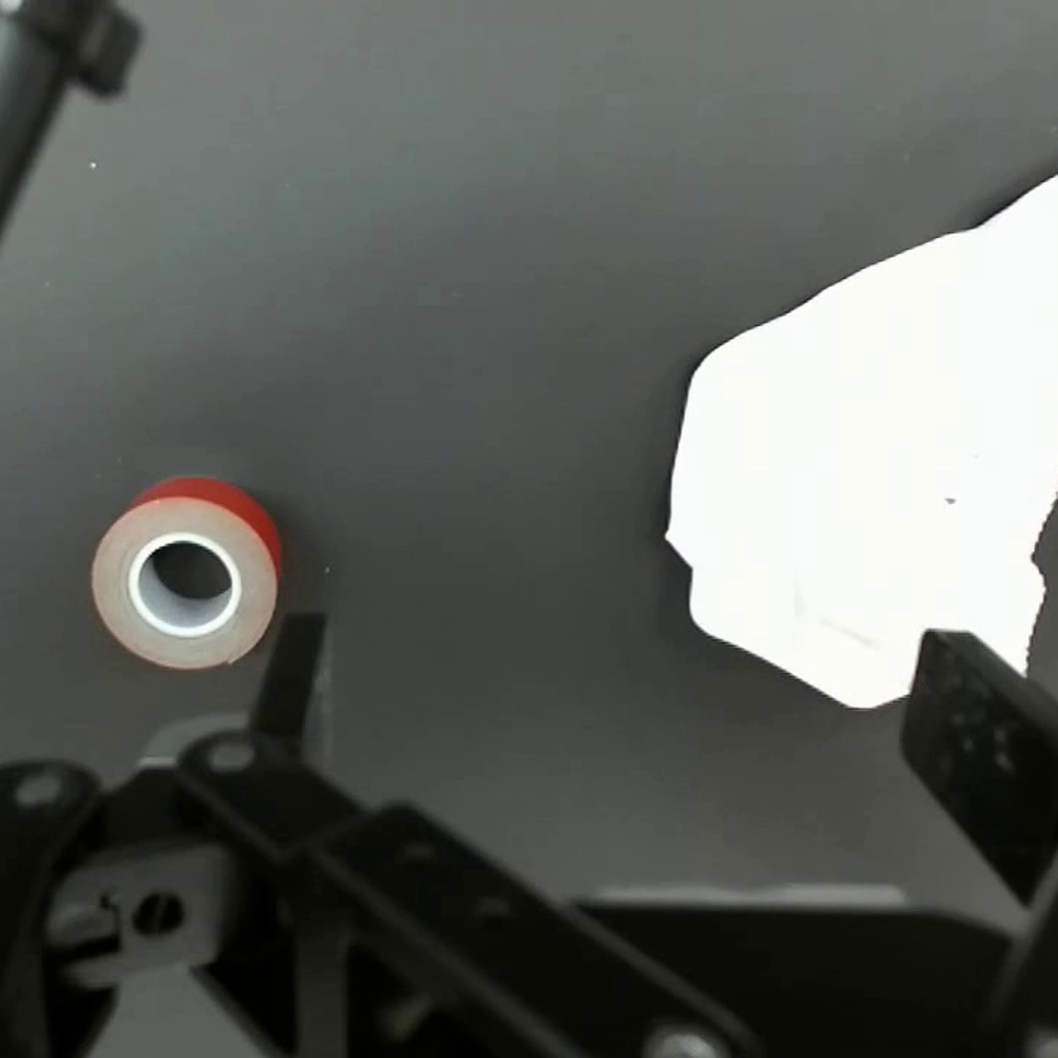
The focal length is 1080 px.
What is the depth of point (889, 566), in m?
0.343
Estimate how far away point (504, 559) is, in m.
0.337
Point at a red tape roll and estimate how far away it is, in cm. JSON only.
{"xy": [185, 634], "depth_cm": 31.3}
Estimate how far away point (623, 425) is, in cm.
32.6
